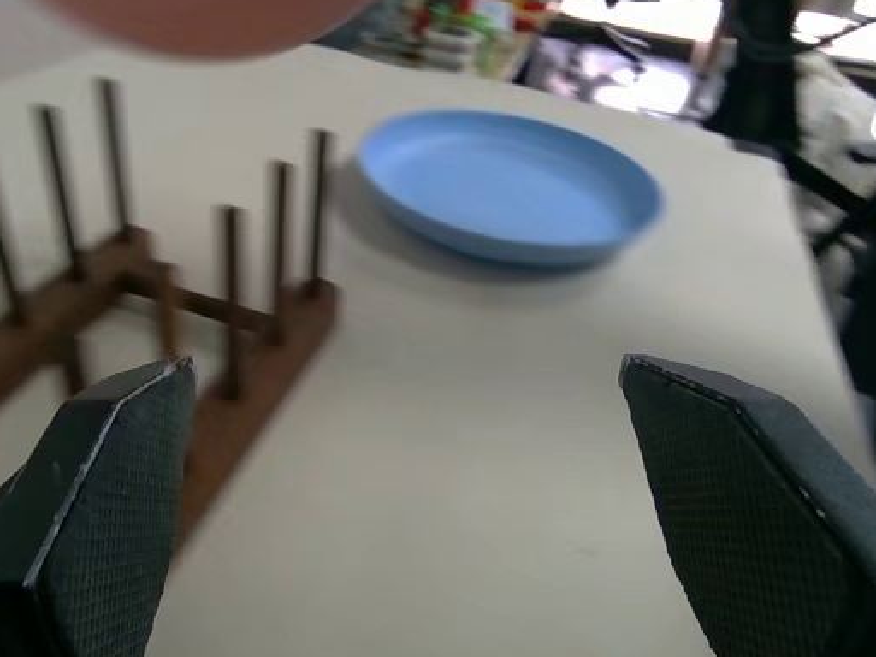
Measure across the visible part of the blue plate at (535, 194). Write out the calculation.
Physical size ≈ 18.5 cm
Opposite edges: (360, 159), (654, 218)
Size in the image = √((654 - 360)² + (218 - 159)²) = 300 px
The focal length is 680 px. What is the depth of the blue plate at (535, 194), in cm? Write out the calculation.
Distance from the camera = focal length · physical size / size in the image = 680 · 18.5 / 300 = 41.9 cm
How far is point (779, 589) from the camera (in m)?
0.07
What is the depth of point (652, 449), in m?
0.10
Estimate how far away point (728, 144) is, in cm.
58.3
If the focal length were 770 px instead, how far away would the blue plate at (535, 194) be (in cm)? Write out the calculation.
Distance from the camera = focal length · physical size / size in the image = 770 · 18.5 / 300 = 47.5 cm
